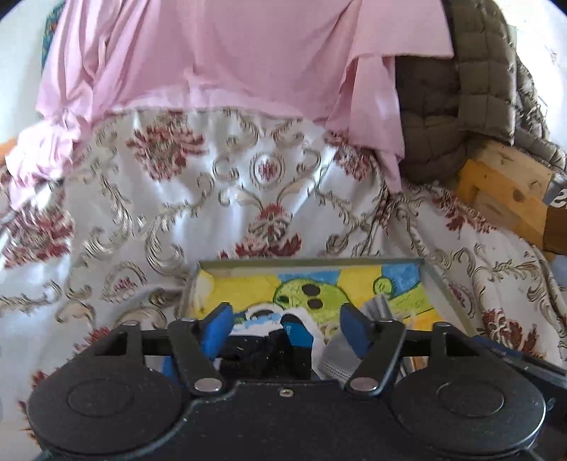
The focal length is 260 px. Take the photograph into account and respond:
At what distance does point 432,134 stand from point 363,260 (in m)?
0.38

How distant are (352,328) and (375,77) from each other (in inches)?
23.71

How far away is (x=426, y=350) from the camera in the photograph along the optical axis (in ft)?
0.27

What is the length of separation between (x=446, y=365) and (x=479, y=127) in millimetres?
559

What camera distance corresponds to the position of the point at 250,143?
1.540 feet

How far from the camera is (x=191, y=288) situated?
1.036 ft

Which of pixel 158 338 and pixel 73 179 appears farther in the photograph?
pixel 73 179

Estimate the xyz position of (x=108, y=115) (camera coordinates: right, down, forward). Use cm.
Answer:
(-41.9, -30.3, 46.4)

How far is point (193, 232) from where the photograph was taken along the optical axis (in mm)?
367

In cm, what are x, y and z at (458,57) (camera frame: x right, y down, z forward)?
(40.4, -44.1, 40.7)

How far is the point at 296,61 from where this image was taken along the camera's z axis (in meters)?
0.68

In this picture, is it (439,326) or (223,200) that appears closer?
(439,326)

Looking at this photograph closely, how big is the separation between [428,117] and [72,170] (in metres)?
0.79

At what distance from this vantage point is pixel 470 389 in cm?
4.9

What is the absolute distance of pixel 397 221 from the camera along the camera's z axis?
0.51 m

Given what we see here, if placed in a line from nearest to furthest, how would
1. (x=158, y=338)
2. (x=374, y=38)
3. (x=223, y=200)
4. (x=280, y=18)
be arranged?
(x=158, y=338), (x=223, y=200), (x=374, y=38), (x=280, y=18)

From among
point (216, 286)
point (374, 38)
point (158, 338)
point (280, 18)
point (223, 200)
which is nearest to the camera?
point (158, 338)

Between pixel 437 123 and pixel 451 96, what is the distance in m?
0.09

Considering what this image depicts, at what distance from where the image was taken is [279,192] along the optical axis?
426 millimetres

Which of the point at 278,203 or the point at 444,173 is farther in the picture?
the point at 444,173

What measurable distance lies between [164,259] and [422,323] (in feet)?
1.20

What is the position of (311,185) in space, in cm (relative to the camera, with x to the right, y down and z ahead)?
(4.0, -9.7, 43.0)

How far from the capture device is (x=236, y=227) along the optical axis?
0.40 m
